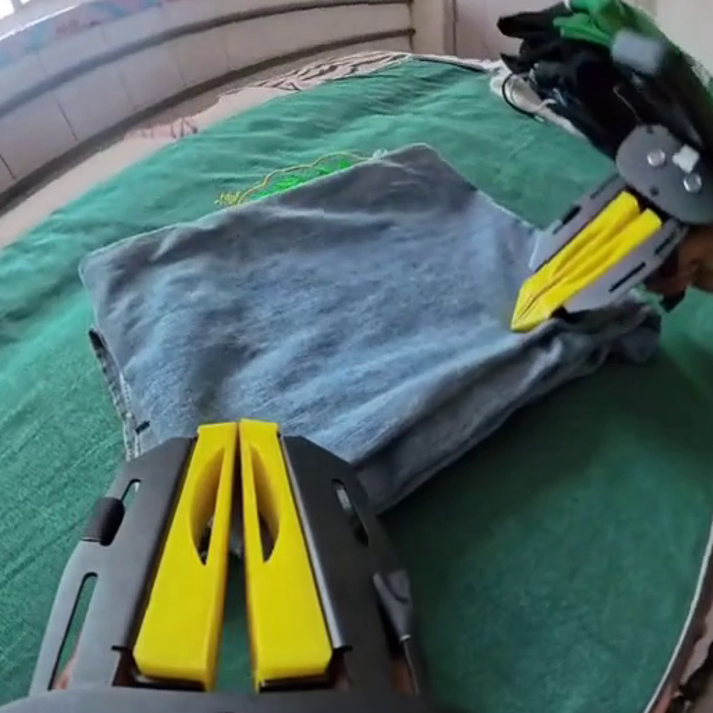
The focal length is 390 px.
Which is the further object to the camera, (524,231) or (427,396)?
(524,231)

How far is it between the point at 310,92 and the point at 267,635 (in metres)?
0.85

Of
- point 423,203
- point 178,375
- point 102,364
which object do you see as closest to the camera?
point 178,375

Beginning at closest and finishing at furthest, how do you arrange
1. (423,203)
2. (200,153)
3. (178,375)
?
(178,375) < (423,203) < (200,153)

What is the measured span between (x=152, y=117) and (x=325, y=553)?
1523 mm

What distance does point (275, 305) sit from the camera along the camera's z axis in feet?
0.88

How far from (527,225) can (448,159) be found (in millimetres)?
171

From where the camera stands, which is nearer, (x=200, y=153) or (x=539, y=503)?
(x=539, y=503)

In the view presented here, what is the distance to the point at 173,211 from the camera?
1.411ft

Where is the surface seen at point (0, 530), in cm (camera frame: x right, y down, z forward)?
(-25.1, 11.8, 17.9)

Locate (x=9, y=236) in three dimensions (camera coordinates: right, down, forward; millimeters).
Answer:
(-535, -231, 456)

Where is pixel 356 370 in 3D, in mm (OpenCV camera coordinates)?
(0, 8, 237)

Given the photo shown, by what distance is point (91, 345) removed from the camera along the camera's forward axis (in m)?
0.29

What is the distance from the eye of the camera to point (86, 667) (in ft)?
0.13

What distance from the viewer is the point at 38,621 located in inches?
5.75

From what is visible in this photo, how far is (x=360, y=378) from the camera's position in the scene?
23.2 centimetres

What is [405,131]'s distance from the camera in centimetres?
57.0

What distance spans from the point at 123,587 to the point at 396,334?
233mm

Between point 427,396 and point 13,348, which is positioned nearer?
point 427,396

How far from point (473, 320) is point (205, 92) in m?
1.49

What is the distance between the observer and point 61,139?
0.88 m

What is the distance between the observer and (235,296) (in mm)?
263

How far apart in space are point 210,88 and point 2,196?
0.86 metres
